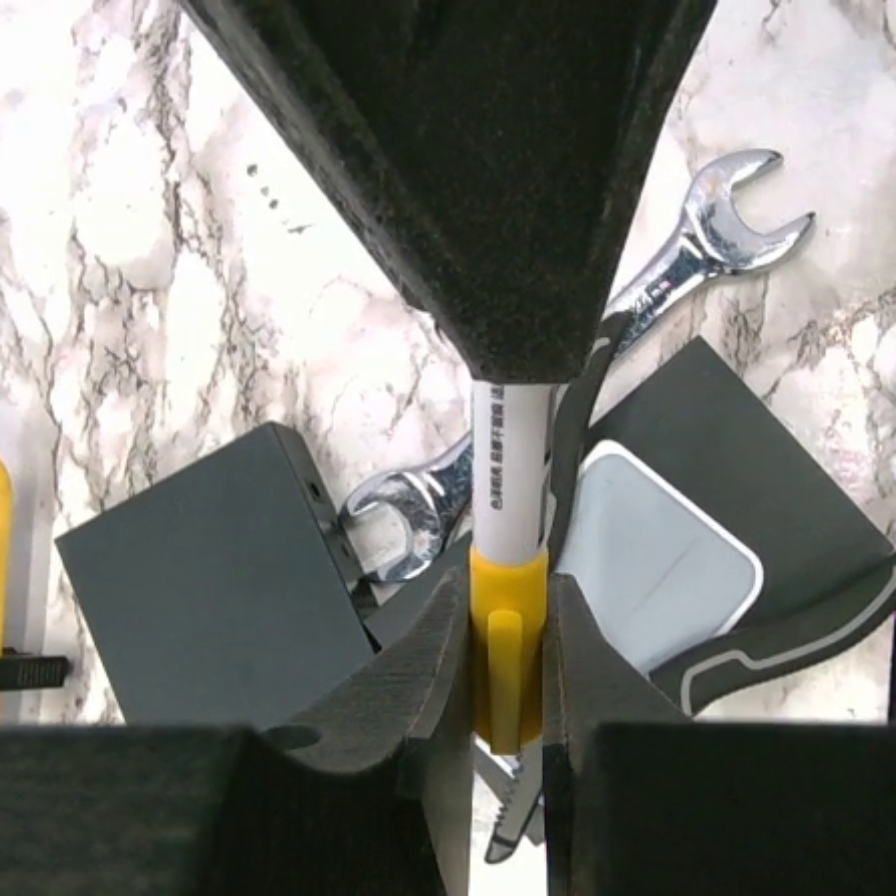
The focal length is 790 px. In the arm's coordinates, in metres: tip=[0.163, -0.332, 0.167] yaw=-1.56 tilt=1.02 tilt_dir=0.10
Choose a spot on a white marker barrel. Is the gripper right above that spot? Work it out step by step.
White marker barrel: at (511, 420)
Spot straight below the gripper: (592, 598)
Offset right in the picture: about 0.012 m (measured in the arm's xy plane; from this camera angle, the point appears left of the landing spot)
Offset up in the picture: about 0.018 m
Picture right, in the arm's axes = (cos(yaw), sin(yaw)) = (cos(-1.56), sin(-1.56)) = (0.011, -1.000)
Picture up, in the arm's axes = (-sin(yaw), cos(yaw)) = (1.000, 0.011)
Move = offset right * picture right + offset up * picture up = 0.012 * (0.011, -1.000) + 0.018 * (1.000, 0.011) = (0.018, -0.012) m
Goal = tip + move = (0.163, -0.332) + (0.018, -0.012) = (0.181, -0.344) m
Distance to move = sqrt(0.018^2 + (-0.012)^2) = 0.022 m
Lined up (within 0.02 m)? 0.022 >= 0.02, so no
